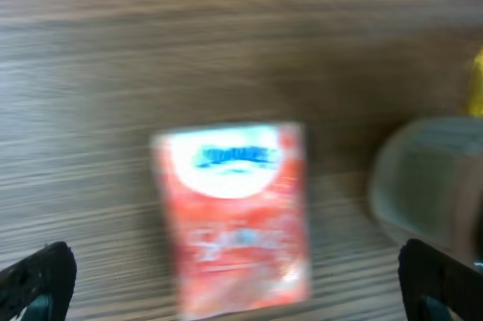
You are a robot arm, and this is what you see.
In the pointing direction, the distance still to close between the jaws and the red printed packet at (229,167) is 1.1 in.
